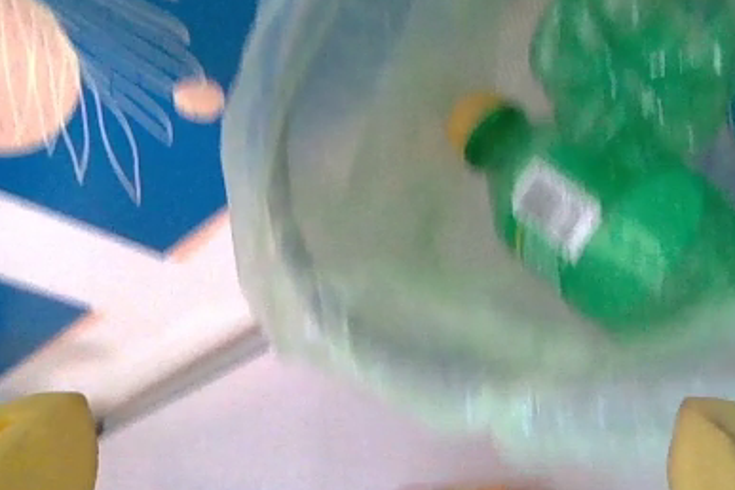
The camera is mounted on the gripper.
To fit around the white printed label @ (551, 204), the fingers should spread 20 mm.
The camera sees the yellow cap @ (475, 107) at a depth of 296 mm.
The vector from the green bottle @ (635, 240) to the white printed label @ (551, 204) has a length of 30 mm.
